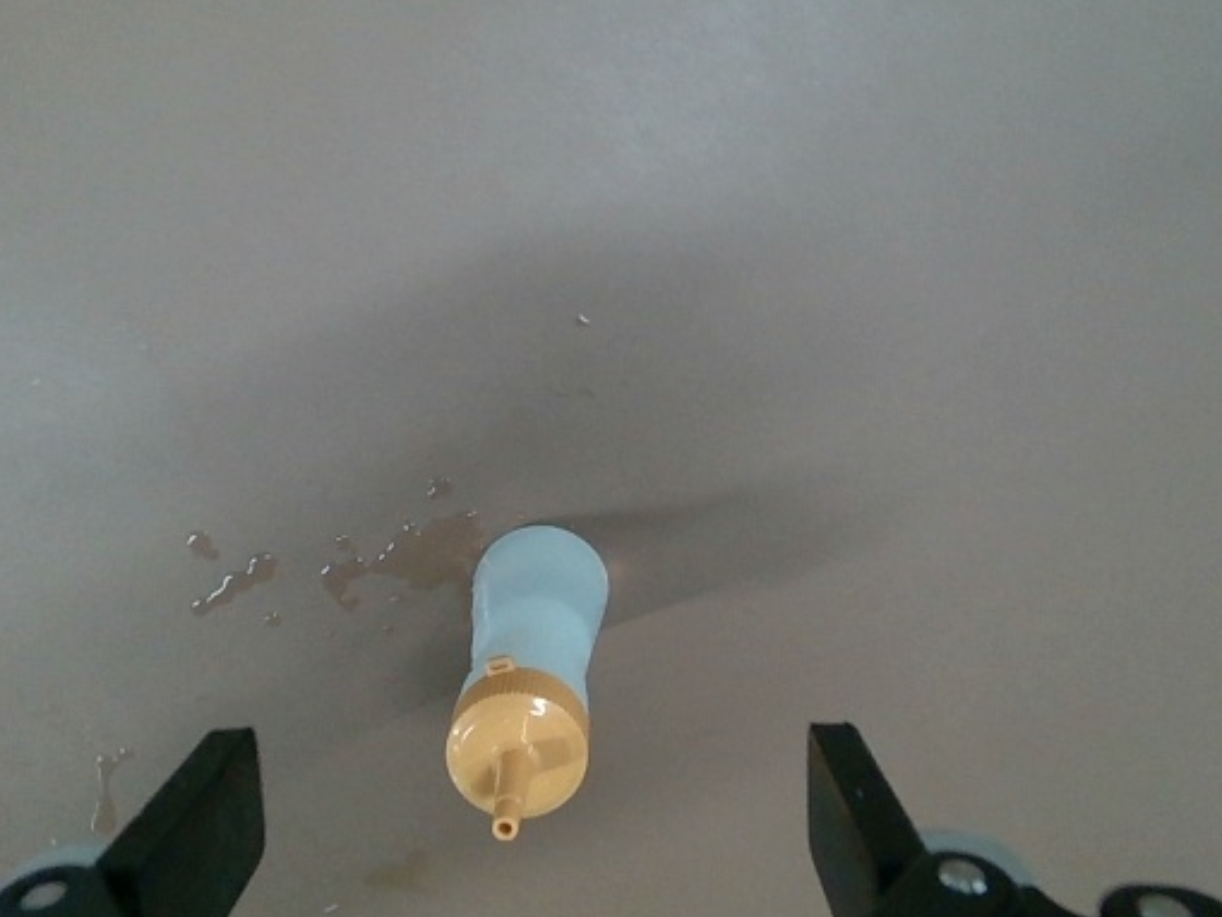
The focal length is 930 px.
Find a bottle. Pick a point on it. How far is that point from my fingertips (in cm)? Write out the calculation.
Where the fingertips would meet: at (537, 738), depth ≈ 16.4 cm
Bottle: at (514, 754), depth ≈ 33.8 cm
Forward = object depth - fingertip depth = 33.8 - 16.4 = 17.4 cm
Right of the fingertips ≈ -2.0 cm
Down from the fingertips ≈ 7.0 cm
Distance = sqrt(forward^2 + right^2 + down^2) = sqrt(17.4^2 + (-2.0)^2 + 7.0^2) = 18.9 cm
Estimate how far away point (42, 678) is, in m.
0.51
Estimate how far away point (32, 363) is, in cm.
47.4
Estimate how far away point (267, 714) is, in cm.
51.6
